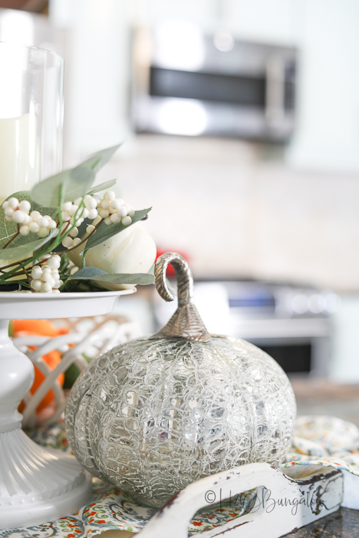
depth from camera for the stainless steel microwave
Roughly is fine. The camera is 3.5 m from the stainless steel microwave.
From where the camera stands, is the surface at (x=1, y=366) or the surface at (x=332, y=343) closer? the surface at (x=1, y=366)
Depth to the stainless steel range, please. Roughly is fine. 3.5 m or so.
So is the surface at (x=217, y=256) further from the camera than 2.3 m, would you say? yes
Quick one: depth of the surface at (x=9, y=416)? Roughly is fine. Its depth is about 1.1 m.
